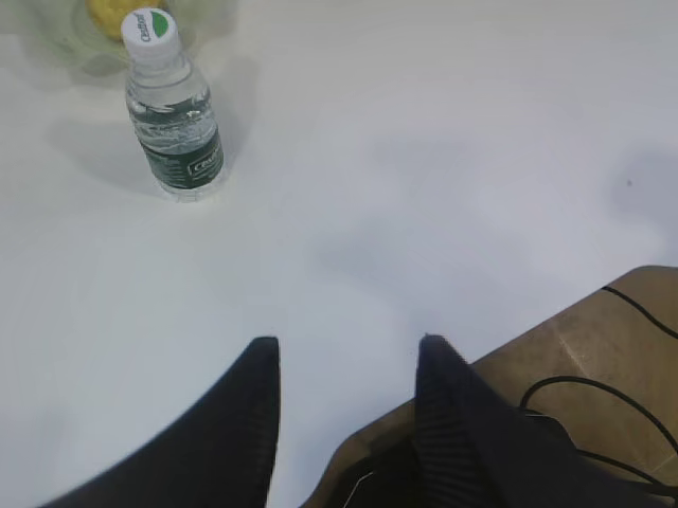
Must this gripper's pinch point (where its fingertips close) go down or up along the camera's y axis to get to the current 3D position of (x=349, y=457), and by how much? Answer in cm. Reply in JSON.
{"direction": "down", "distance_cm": 13.5}

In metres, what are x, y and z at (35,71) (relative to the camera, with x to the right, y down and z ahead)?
(-0.286, -0.155, 0.495)

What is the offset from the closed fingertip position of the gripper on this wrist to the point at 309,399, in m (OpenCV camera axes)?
(-0.026, 0.096, 0.287)

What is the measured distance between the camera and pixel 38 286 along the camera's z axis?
16.52 inches

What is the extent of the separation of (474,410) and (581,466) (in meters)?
0.02

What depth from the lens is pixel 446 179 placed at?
49.6 centimetres

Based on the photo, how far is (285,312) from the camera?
43.1cm

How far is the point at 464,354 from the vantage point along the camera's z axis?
434 mm

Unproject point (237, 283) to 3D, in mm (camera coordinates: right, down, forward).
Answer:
(-85, 40, 436)

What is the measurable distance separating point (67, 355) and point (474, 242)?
0.35 meters

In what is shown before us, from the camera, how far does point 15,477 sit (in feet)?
1.21

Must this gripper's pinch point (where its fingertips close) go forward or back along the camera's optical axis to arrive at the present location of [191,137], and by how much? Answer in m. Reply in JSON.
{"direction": "forward", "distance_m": 0.255}

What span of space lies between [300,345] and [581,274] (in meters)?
0.26

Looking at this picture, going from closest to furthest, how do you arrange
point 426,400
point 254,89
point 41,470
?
point 426,400 < point 41,470 < point 254,89

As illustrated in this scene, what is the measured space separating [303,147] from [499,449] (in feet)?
1.43

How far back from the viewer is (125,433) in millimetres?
386

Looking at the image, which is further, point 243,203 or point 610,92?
point 610,92

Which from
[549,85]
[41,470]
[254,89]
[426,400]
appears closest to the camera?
[426,400]

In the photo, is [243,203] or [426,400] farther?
[243,203]

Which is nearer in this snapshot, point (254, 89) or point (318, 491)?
point (318, 491)

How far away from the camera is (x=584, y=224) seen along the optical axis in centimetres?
49.3

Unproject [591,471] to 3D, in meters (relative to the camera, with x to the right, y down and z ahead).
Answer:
(0.033, 0.031, 0.069)

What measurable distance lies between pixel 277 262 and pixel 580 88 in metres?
0.37

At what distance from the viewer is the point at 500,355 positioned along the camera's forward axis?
0.45 meters

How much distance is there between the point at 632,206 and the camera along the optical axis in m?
0.51

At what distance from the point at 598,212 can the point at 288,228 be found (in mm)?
294

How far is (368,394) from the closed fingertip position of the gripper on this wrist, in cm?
30.8
